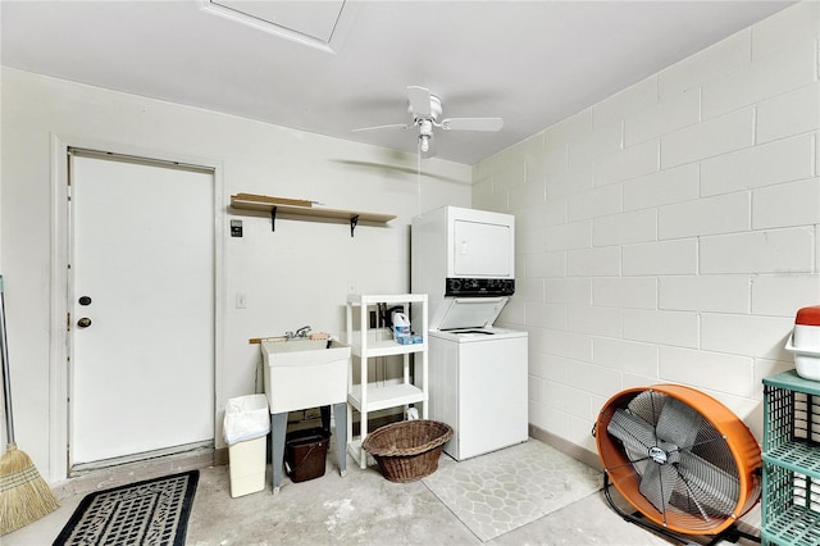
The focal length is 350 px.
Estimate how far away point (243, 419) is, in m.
2.057
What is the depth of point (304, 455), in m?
2.191
